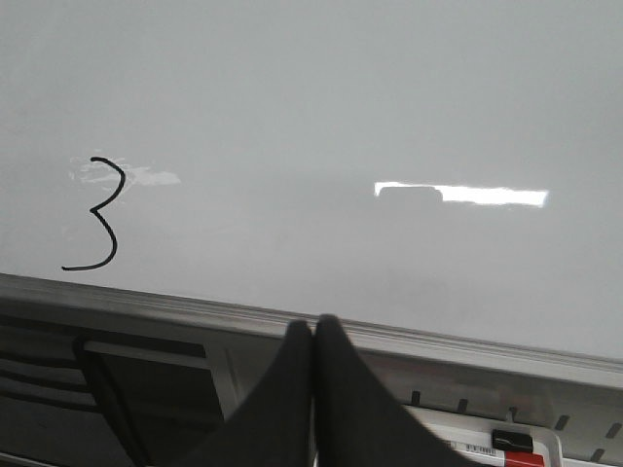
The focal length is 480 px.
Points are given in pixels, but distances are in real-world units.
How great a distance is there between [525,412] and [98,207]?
372mm

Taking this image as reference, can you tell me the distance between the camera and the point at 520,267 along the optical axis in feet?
0.978

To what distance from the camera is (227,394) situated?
0.463 metres

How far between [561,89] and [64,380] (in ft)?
1.713

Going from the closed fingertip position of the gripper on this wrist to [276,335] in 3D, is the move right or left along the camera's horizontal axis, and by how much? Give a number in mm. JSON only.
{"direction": "left", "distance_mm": 28}

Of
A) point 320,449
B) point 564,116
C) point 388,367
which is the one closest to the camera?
point 320,449

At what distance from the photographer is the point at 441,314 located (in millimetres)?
310

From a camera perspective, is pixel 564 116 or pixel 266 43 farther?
pixel 266 43

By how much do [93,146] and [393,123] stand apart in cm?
22.0

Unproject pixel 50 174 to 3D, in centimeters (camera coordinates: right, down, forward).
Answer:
(-20.2, -3.7, 36.6)

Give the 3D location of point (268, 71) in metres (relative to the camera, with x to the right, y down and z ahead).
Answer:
(-0.032, -0.102, 0.322)

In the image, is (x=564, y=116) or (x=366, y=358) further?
(x=366, y=358)

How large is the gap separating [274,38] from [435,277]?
7.50 inches

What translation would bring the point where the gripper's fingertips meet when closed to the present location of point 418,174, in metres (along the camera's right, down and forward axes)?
(0.065, -0.063, 0.189)

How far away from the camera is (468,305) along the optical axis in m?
0.306

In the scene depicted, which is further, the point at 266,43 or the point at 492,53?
the point at 266,43

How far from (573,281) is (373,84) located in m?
0.174

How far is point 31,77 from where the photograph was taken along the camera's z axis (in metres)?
0.363

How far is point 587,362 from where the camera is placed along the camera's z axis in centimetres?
29.5

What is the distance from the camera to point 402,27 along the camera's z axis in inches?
11.81

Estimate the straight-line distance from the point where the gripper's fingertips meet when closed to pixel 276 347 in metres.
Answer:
0.250

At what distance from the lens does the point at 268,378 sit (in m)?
0.085

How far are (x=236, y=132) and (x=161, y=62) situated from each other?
0.243 feet

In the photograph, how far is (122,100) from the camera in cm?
34.8

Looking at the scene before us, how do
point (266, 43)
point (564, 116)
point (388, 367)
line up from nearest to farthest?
point (564, 116) < point (266, 43) < point (388, 367)

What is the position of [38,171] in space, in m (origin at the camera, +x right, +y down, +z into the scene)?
(-0.212, -0.040, 0.368)

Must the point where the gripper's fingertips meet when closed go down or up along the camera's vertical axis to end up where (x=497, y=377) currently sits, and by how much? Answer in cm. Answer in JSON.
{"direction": "down", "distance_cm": 6.8}
